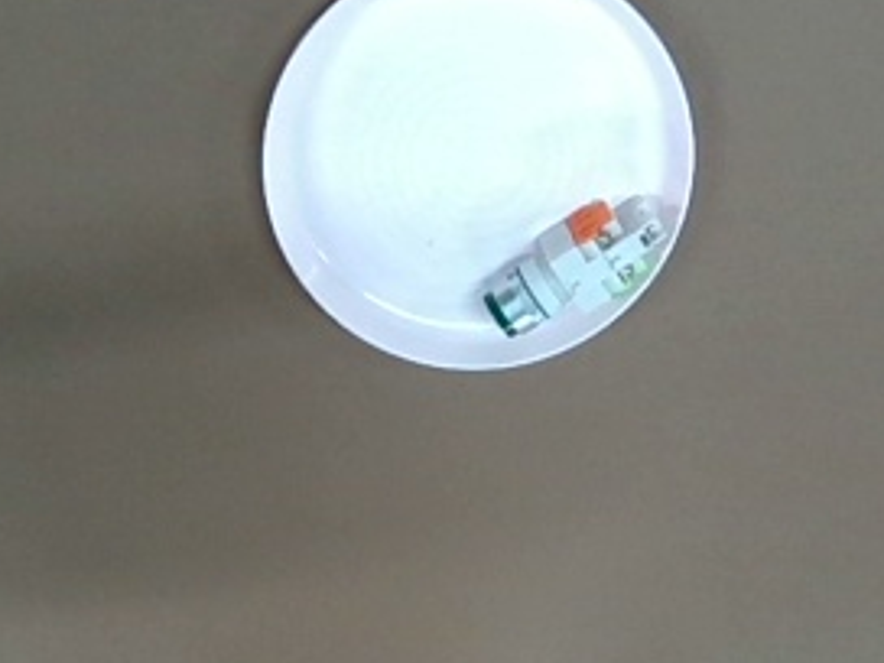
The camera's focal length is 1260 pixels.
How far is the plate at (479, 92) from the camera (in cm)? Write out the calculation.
Actual size: about 18.3 cm
Edge pixels: (264, 159), (690, 159)
Apparent size = 690 - 264 = 426 px
Depth = focal length * actual size / apparent size = 1260 * 18.3 / 426 = 54.1 cm
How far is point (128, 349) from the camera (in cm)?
57.7
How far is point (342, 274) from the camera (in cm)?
56.3
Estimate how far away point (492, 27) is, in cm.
52.6
